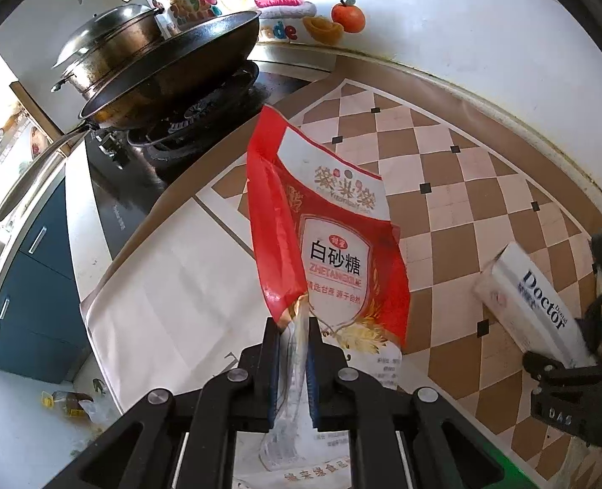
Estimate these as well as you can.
Does the wok at x=170, y=84 lie beyond 100 mm of the camera? yes
Give the depth of the red sugar bag at x=330, y=240 relative to the camera. Report lengths in millimeters. approximately 140 mm
Ranking the kitchen counter at x=434, y=173 and the hob at x=187, y=139 by distance from the camera, which comes out farther? the hob
Pixel x=438, y=260 nearer to the lens than pixel x=349, y=319? no
What's the camera depth reading for pixel x=334, y=217 (millimeters)? approximately 146 mm
Find the depth of pixel x=132, y=75. Report lengths in millimeters. approximately 310 mm
